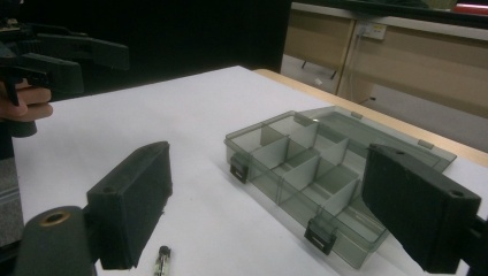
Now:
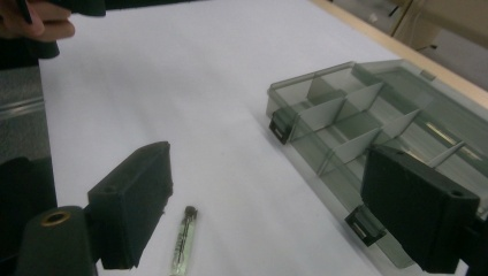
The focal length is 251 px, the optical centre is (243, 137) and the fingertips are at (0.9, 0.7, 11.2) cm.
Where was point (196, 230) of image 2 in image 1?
[171, 267]
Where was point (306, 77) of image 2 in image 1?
[256, 127]
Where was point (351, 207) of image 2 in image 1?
[308, 224]
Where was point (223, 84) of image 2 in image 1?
[187, 143]
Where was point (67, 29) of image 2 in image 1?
[46, 110]
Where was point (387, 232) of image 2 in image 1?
[338, 236]
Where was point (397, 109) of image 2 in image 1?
[335, 142]
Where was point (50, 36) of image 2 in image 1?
[30, 116]
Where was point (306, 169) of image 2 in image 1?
[266, 201]
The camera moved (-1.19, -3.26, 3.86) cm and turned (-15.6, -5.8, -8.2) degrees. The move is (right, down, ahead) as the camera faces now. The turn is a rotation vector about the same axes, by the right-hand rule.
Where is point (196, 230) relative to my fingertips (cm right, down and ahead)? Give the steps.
Match in image 1: (171, 267)
Lens distortion: small
Without the rotation = (171, 267) rotated by (15.6, 5.8, 8.2) degrees = (192, 179)
Shift in y = 179 − 230 = -51 px
Pixels from centre = 179 − 137 = 42 px
Depth = (focal length × move down − pixels from centre × move ahead) ÷ shift = (251 × (-3.26) − 42 × 3.86) ÷ (-51) = (-818.26 − 162.12) ÷ (-51) = -980.38 ÷ (-51) = 19.2 cm
Right of the camera = (x − centre x) × depth ÷ focal length = (196 − 243) × 19.2 ÷ 251 = -3.6 cm
Down from the camera = (y − centre y) × depth ÷ focal length = (230 − 137) × 19.2 ÷ 251 = 7.1 cm
From the fingertips = (right, down, depth) − fingertips = (-3.6, 7.1, 19.2) − (0.9, 0.7, 11.2) = (-4.5, 6.4, 8.0) cm
Would closing now pinch that exact spot? no
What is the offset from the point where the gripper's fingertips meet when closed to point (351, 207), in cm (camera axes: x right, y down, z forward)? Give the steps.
Match in image 1: (308, 224)
Lens distortion: small
Without the rotation = (308, 224) rotated by (15.6, 5.8, 8.2) degrees = (323, 164)
Shift in y = 164 − 207 = -43 px
Pixels from centre = 164 − 137 = 27 px
Depth = (focal length × move down − pixels from centre × move ahead) ÷ shift = (251 × (-3.26) − 27 × 3.86) ÷ (-43) = (-818.26 − 104.22) ÷ (-43) = -922.48 ÷ (-43) = 21.5 cm
Right of the camera = (x − centre x) × depth ÷ focal length = (351 − 243) × 21.5 ÷ 251 = 9.3 cm
Down from the camera = (y − centre y) × depth ÷ focal length = (207 − 137) × 21.5 ÷ 251 = 6.0 cm
From the fingertips = (right, down, depth) − fingertips = (9.3, 6.0, 21.5) − (0.9, 0.7, 11.2) = (8.4, 5.3, 10.3) cm
Would closing now pinch that exact spot? no
